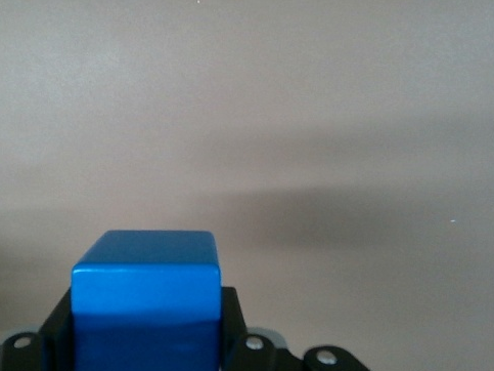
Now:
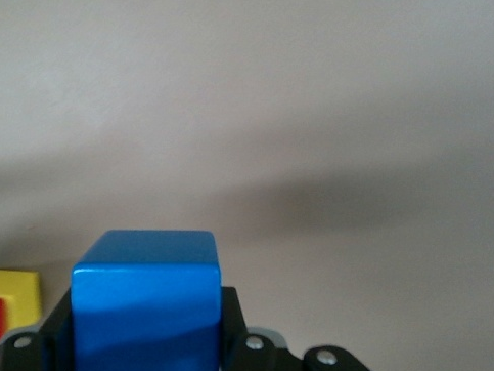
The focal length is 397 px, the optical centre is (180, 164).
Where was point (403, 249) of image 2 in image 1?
[280, 322]
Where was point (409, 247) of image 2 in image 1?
[285, 321]
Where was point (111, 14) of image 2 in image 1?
[50, 64]
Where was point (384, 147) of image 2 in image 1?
[276, 229]
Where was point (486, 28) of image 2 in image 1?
[378, 142]
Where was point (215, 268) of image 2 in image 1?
on the gripper
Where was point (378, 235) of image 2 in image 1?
[260, 306]
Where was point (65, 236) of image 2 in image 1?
out of view
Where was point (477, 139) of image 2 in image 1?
[357, 238]
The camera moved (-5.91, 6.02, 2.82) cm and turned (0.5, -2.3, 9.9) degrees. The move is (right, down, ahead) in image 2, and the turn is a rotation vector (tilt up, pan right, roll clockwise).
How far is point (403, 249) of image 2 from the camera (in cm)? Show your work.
Same point in image 1: (280, 322)
Lens distortion: small
Corrected for the turn = (280, 322) rotated by (-0.5, 2.3, -9.9) degrees = (324, 307)
Parallax in x = 324 - 403 = -79 px
Pixels from centre = 324 - 180 = 144 px
Depth = (focal length · move right - pixels from centre · move ahead) / parallax = (397 · (-5.91) - 144 · 2.82) / (-79) = (-2346.27 - 406.08) / (-79) = -2752.35 / (-79) = 34.8 cm
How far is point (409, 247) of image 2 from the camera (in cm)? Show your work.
Same point in image 1: (285, 321)
Lens distortion: small
Corrected for the turn = (285, 321) rotated by (-0.5, 2.3, -9.9) degrees = (329, 305)
Parallax in x = 329 - 409 = -80 px
Pixels from centre = 329 - 180 = 149 px
Depth = (focal length · move right - pixels from centre · move ahead) / parallax = (397 · (-5.91) - 149 · 2.82) / (-80) = (-2346.27 - 420.18) / (-80) = -2766.45 / (-80) = 34.6 cm
